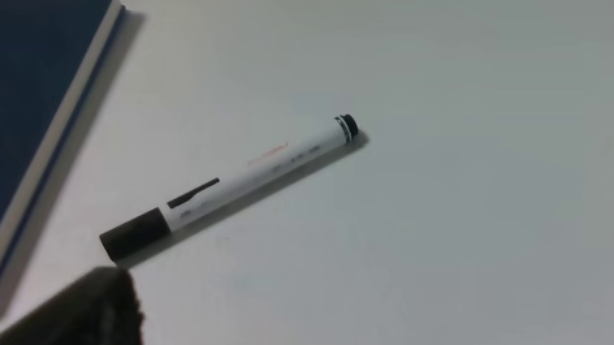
Which border of the image, right or left, is farther from the white pen near (151, 225)?
A) right
B) left
=> A
Would the white pen near (151, 225) be on the right or left hand side of a person facing the camera head-on?
A) right
B) left
=> A
